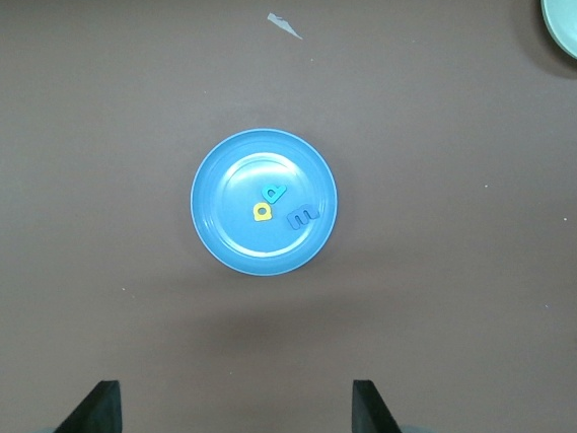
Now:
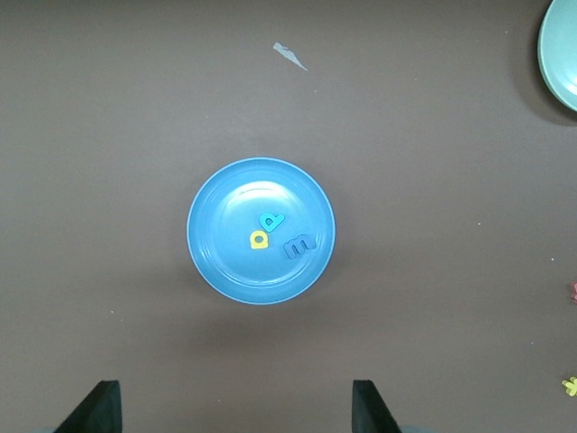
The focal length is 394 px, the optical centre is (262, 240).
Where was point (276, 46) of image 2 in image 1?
[270, 16]
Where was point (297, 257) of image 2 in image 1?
[301, 227]
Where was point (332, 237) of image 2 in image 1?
[334, 205]
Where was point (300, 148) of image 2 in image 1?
[299, 118]
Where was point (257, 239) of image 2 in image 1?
[260, 211]
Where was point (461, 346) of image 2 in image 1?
[473, 311]
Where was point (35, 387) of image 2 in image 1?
[55, 364]
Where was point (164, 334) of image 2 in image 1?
[174, 308]
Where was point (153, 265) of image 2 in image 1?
[160, 241]
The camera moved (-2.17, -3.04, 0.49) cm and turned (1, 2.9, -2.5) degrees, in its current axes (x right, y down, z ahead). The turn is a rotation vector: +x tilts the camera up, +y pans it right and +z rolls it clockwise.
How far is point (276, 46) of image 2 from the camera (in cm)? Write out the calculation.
Match in image 1: (270, 16)
Lens distortion: small
Without the rotation = (270, 16) rotated by (-1, -2.9, 2.5) degrees = (260, 25)
Shift in y = 25 - 46 = -21 px
Pixels from centre = 25 - 240 = -215 px
Depth = (focal length * move down - pixels from centre * move ahead) / shift = (394 * (-3.04) - (-215) * 0.49) / (-21) = (-1197.76 - (-105.35)) / (-21) = -1092.41 / (-21) = 52.0 cm
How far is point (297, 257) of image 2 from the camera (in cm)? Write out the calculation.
Match in image 1: (301, 227)
Lens distortion: small
Without the rotation = (301, 227) rotated by (-1, -2.9, 2.5) degrees = (281, 235)
Shift in y = 235 - 257 = -22 px
Pixels from centre = 235 - 240 = -5 px
Depth = (focal length * move down - pixels from centre * move ahead) / shift = (394 * (-3.04) - (-5) * 0.49) / (-22) = (-1197.76 - (-2.45)) / (-22) = -1195.31 / (-22) = 54.3 cm
